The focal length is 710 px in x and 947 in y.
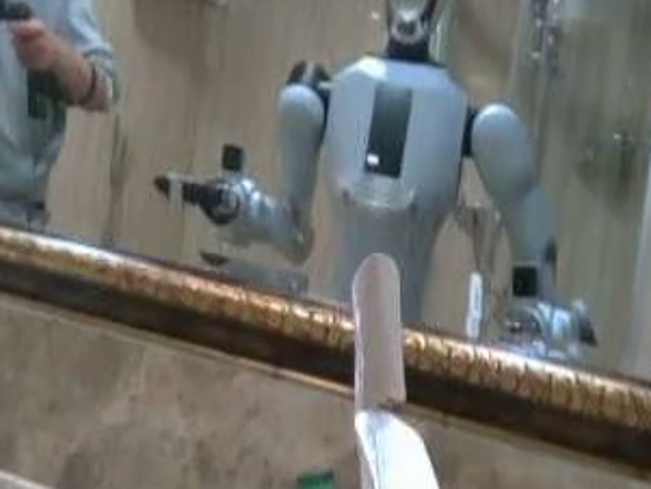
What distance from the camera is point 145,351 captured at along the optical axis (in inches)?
25.02

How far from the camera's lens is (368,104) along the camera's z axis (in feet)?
4.602

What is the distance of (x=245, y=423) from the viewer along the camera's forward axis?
0.608 meters

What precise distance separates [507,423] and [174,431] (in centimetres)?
28.9

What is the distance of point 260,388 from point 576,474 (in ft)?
0.865

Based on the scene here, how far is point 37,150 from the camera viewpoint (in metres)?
1.793

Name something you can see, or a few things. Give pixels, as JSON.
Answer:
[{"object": "sachet", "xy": [377, 364]}]

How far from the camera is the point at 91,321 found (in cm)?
65.1

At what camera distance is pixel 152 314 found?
63.2 centimetres

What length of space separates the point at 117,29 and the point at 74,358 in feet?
6.714

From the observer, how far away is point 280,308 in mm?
589

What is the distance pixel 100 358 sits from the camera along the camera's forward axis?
647 millimetres

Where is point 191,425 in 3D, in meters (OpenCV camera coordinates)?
(-0.118, 0.121, 0.620)

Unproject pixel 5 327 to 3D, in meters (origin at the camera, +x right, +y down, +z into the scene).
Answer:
(-0.304, 0.060, 0.675)

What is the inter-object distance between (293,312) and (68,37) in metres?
1.440
